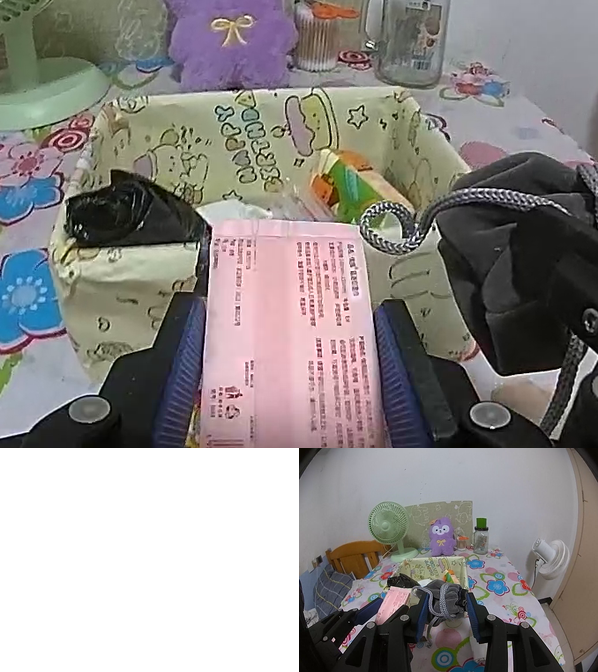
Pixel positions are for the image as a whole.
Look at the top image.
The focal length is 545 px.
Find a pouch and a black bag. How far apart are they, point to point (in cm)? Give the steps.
Pouch: pixel (487, 275), depth ~ 11.4 cm
Black bag: pixel (129, 211), depth ~ 20.9 cm
Offset in the image plane ~ 10.7 cm
Depth offset = 20.9 - 11.4 = 9.5 cm
Distance = sqrt(offset in the image plane**2 + depth offset**2) = sqrt(10.7**2 + 9.5**2) = 14.3 cm
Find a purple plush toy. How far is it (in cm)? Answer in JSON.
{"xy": [227, 13], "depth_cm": 55.4}
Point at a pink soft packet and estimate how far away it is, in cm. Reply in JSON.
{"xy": [293, 401], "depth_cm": 10.7}
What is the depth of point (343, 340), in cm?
11.8
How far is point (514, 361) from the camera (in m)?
0.12
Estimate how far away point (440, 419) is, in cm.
7.7
